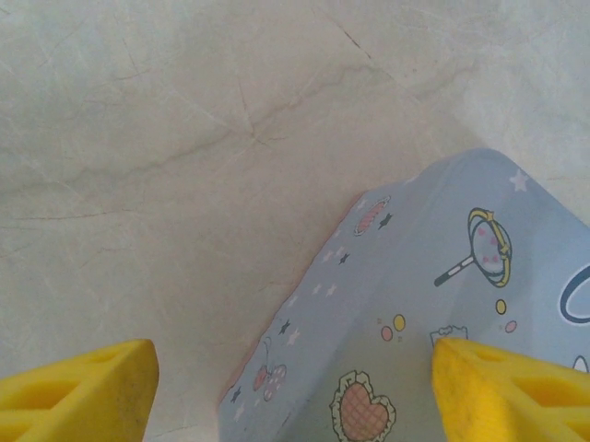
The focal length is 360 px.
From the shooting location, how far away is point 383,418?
8.8cm

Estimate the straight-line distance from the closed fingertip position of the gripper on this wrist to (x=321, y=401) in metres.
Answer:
0.01

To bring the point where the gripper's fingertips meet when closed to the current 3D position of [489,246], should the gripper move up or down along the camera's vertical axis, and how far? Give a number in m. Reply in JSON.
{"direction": "up", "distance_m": 0.029}

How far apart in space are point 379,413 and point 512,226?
0.06 meters

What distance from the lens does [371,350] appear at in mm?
89

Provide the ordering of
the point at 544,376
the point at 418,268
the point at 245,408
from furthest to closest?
the point at 245,408
the point at 418,268
the point at 544,376

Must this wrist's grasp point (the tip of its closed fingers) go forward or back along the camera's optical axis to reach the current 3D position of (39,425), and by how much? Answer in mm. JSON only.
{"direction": "back", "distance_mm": 38}

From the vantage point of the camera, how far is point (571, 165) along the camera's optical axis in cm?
19.5

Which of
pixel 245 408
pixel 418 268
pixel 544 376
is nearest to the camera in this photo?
pixel 544 376

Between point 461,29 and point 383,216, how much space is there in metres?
0.13

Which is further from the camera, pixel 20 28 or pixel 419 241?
pixel 20 28

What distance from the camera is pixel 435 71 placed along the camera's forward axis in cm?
18.0

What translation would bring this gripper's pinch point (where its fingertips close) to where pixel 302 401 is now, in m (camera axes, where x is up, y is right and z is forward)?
(-0.008, 0.002, -0.007)

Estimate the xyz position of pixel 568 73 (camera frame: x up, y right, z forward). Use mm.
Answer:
(82, 154, 198)

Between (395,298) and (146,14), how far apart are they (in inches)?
5.91

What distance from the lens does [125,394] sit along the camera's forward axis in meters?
0.08

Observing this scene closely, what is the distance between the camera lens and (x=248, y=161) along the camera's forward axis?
0.16 meters

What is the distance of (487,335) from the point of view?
9.6cm

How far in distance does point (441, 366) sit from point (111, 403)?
7.4 cm

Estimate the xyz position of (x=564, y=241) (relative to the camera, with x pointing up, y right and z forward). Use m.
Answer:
(-0.006, 0.079, 0.102)

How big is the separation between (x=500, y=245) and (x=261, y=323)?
0.10 m

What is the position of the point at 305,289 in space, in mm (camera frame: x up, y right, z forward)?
(-27, 6, 143)

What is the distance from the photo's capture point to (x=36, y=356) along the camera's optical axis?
0.14m

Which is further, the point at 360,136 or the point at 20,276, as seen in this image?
the point at 360,136

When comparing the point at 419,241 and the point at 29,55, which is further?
the point at 29,55

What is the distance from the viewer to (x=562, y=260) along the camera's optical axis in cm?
10.2

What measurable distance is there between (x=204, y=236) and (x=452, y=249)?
9.7 centimetres
